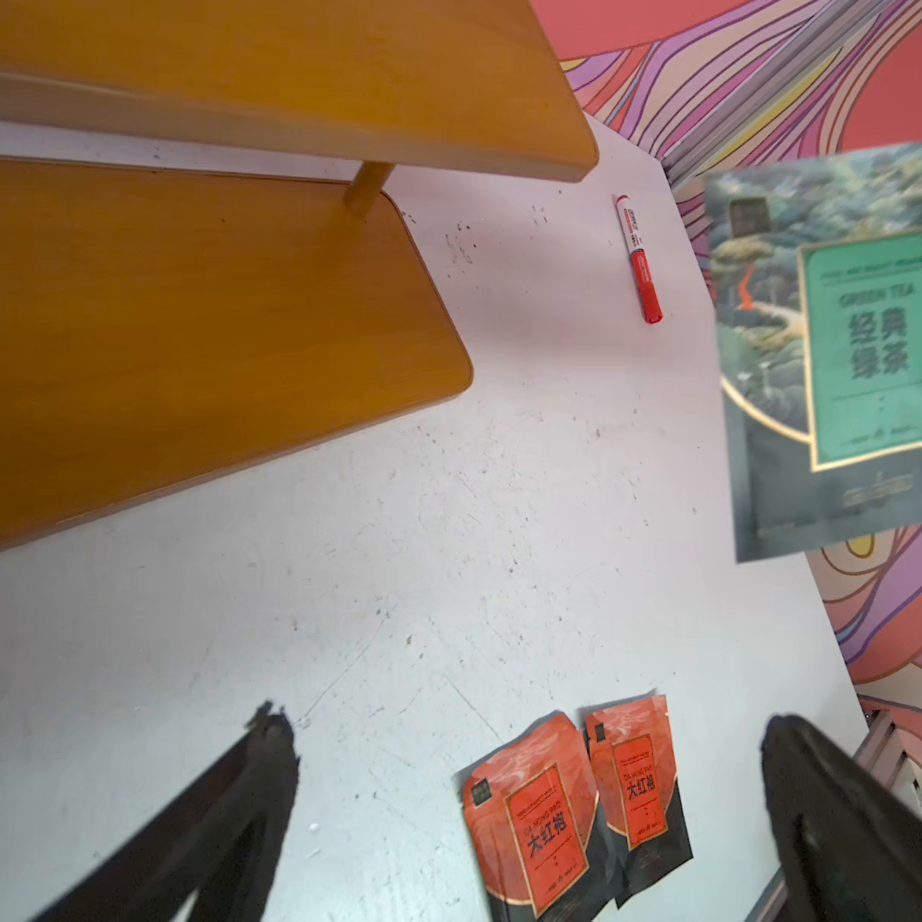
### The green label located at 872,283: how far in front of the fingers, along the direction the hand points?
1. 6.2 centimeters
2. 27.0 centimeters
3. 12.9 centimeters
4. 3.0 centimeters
1. 6.2 centimeters

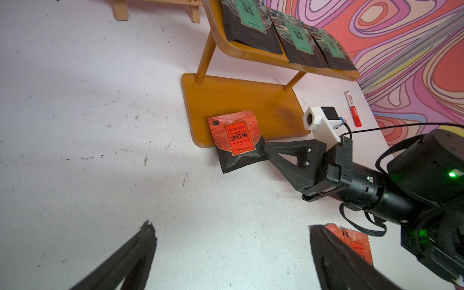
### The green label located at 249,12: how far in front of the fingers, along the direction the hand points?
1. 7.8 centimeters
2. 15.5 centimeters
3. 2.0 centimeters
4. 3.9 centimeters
2. 15.5 centimeters

